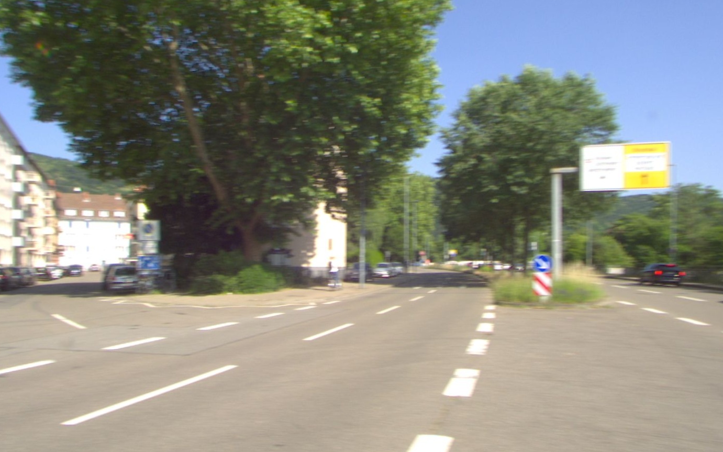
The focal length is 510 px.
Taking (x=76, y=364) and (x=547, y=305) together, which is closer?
(x=76, y=364)

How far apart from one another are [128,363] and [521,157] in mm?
26608

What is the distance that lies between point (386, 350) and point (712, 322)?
10782 mm

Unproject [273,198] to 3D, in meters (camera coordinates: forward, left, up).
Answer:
(23.25, 4.02, 1.21)

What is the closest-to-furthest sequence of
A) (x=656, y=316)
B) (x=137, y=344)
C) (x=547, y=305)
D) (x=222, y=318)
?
(x=137, y=344), (x=222, y=318), (x=656, y=316), (x=547, y=305)

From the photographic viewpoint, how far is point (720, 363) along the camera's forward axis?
8.35m

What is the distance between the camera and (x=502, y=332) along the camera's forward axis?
11.3m

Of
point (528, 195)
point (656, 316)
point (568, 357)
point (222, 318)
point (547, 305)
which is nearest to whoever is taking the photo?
point (568, 357)

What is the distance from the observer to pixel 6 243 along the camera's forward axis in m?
47.8

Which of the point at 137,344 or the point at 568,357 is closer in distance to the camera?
the point at 568,357

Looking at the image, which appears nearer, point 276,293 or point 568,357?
point 568,357

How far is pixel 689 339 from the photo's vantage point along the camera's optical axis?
36.3 feet

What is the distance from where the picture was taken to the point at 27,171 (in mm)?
61820

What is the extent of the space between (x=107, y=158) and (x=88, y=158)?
1108 mm

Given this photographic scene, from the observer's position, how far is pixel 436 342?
9843mm

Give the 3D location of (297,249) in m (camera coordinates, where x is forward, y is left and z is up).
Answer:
(40.61, 5.12, -1.80)

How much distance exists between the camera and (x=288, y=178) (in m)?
21.8

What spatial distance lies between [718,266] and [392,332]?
135 feet

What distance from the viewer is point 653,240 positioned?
57.9 metres

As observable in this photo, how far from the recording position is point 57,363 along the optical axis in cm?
755

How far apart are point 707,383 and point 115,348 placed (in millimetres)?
9269

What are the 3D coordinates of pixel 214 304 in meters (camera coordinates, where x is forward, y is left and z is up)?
(19.70, 5.78, -2.94)

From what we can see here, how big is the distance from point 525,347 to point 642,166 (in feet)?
72.0
